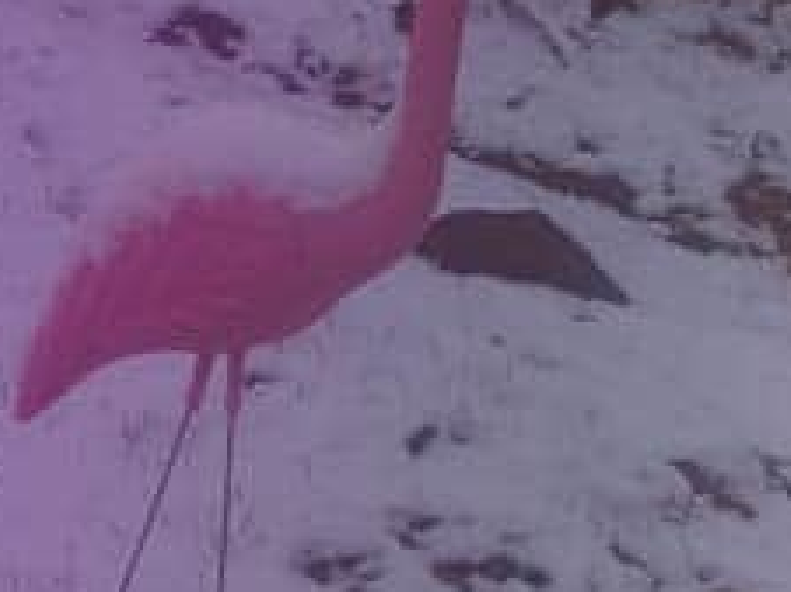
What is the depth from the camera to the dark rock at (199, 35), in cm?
743.0
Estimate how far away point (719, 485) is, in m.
5.113
